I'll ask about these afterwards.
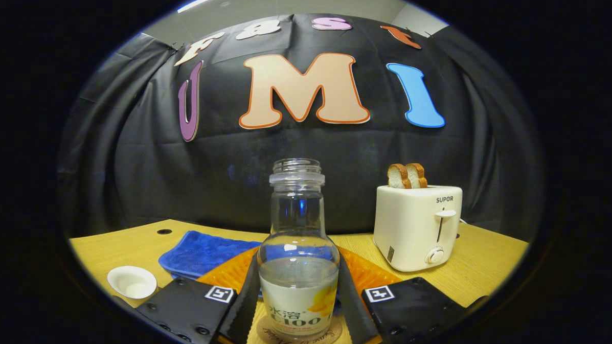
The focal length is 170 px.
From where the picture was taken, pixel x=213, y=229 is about 464 millimeters away.
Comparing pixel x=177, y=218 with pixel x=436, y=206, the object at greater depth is pixel x=177, y=218.
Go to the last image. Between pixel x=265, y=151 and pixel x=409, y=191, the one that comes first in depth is pixel x=409, y=191.
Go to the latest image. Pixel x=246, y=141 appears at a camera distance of 428 millimeters.
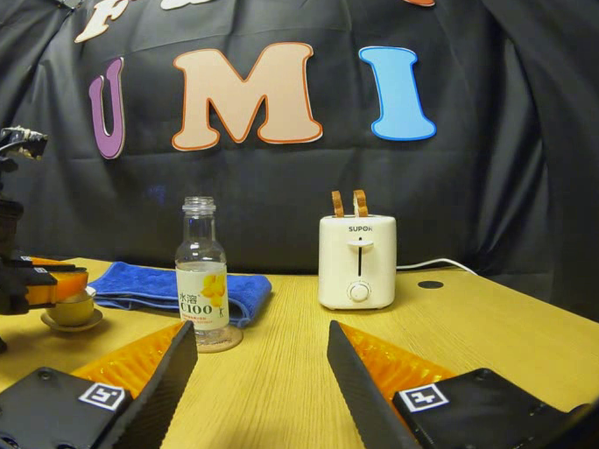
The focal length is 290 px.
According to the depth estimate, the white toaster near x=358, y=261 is 406 millimeters from the camera.
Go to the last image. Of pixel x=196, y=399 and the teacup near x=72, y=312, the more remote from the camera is the teacup near x=72, y=312.
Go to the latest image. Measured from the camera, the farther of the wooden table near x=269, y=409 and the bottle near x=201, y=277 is the bottle.
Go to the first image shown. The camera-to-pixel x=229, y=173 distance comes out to 445 millimeters.
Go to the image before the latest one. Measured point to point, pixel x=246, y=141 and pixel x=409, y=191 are 414 millimeters apart.
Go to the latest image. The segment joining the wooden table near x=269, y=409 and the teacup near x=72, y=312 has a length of 267 millimeters.
